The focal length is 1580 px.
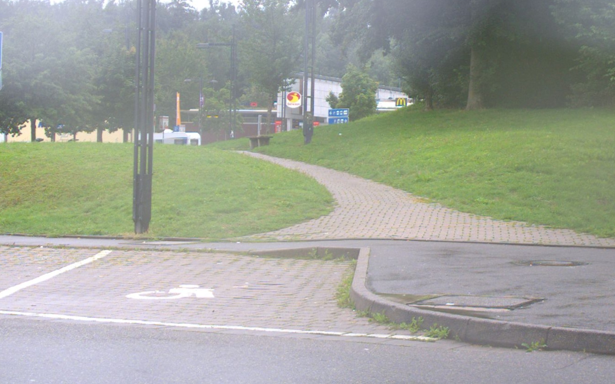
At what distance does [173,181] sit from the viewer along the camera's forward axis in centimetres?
2729

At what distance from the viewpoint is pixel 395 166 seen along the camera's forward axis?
35.2 m

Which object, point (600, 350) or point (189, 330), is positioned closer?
point (600, 350)

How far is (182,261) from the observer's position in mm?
19286

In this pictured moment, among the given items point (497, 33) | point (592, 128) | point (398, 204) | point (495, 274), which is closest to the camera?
point (495, 274)

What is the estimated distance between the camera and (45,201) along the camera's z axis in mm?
27520

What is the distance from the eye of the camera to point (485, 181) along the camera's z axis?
2856cm

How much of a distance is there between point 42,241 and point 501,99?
102ft

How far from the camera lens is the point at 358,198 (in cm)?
2695

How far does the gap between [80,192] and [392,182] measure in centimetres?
725

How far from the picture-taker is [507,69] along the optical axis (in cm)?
4558

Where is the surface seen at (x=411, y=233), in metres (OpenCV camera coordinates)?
(1.42, 0.56, 21.53)

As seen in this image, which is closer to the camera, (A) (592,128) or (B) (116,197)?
(B) (116,197)

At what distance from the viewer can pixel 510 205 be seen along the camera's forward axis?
24955mm

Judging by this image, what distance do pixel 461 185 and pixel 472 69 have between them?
22503mm

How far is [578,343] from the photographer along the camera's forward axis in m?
11.2

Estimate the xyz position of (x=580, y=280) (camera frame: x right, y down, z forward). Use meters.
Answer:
(2.62, 0.85, 15.31)

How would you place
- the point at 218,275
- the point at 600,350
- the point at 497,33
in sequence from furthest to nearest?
the point at 497,33, the point at 218,275, the point at 600,350

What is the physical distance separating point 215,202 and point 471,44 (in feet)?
83.0

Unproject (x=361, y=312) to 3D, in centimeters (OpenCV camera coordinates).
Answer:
(47, 105, 1386)

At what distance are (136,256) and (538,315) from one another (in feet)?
28.8

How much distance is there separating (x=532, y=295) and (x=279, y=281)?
3.71 metres

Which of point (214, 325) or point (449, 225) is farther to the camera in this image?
point (449, 225)
